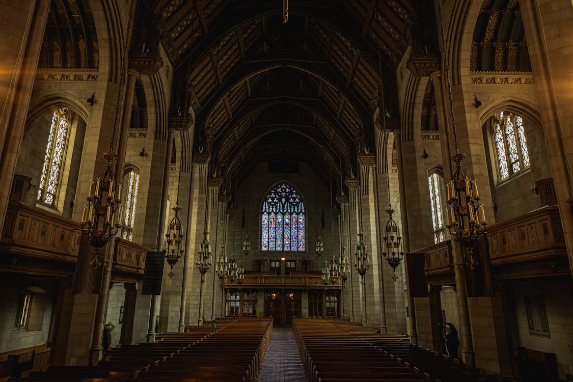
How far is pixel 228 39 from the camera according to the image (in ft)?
59.2

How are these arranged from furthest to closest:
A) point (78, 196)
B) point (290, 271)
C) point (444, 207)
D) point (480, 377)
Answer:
point (290, 271) → point (444, 207) → point (78, 196) → point (480, 377)

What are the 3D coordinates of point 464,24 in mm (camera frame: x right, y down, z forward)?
(4921, -4591, 10258)

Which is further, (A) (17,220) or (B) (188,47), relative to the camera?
(B) (188,47)

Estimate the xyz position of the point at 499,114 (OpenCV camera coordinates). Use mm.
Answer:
(8709, -3108, 15164)

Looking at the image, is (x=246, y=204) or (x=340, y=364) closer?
(x=340, y=364)

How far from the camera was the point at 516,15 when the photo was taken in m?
11.9

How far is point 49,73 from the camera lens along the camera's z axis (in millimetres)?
11820

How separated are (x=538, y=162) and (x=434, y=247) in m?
5.23

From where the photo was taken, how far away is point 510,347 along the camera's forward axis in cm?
833

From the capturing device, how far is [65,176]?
50.4 feet

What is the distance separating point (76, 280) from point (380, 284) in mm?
13003

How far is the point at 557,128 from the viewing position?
657 cm

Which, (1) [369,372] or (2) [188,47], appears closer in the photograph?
(1) [369,372]

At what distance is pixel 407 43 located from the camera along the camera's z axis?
555 inches

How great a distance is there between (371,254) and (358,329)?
4.61 metres

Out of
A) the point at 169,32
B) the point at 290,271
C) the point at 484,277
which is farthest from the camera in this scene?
the point at 290,271

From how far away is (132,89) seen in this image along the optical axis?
11172 mm

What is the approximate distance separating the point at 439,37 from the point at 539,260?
7.22 m

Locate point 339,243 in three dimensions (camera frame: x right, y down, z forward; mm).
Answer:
(4744, 4722, 33281)

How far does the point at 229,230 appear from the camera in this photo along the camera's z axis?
33500 millimetres

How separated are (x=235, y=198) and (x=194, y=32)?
1859 cm

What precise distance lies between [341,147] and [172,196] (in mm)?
12615
